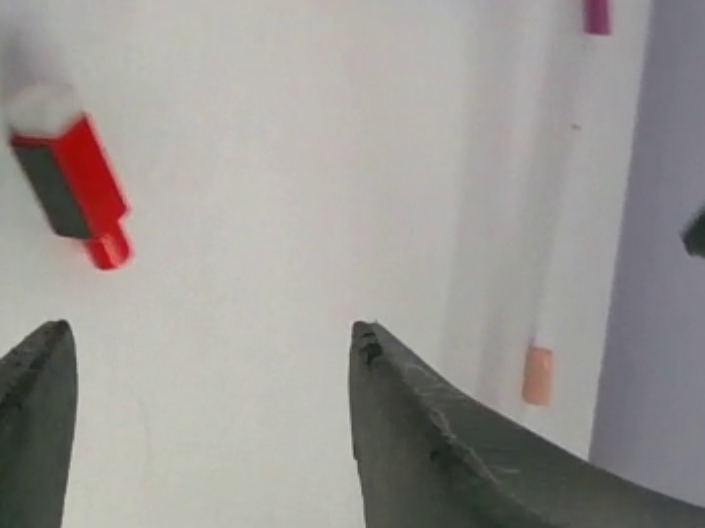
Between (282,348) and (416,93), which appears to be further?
(416,93)

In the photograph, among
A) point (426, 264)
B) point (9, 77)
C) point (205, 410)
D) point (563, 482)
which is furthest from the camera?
point (426, 264)

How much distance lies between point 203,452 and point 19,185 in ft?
0.323

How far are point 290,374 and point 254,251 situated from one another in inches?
1.84

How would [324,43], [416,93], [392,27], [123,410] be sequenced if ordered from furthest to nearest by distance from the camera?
[416,93] > [392,27] > [324,43] > [123,410]

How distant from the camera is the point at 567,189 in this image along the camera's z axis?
51.0cm

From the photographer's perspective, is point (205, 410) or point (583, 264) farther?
point (583, 264)

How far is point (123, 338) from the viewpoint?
0.636 ft

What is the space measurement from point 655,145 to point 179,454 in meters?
0.572

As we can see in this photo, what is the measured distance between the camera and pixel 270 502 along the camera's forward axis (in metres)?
0.263

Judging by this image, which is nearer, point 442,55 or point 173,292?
point 173,292

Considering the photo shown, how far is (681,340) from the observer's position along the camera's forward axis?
27.57 inches

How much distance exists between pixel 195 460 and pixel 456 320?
0.595 ft

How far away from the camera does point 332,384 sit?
290 mm

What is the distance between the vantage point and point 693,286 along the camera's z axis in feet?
2.281

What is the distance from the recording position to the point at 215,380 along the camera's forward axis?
0.229 metres

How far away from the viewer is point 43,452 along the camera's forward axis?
111 millimetres

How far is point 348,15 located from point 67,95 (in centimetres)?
12.7

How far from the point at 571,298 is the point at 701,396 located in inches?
8.00

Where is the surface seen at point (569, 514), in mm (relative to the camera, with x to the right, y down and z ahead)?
(17, 20, 74)

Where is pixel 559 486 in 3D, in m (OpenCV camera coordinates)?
(0.019, 0.021, 0.084)

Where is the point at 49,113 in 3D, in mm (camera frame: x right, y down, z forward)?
(-57, -28, 154)

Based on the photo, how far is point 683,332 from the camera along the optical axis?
69.9 centimetres
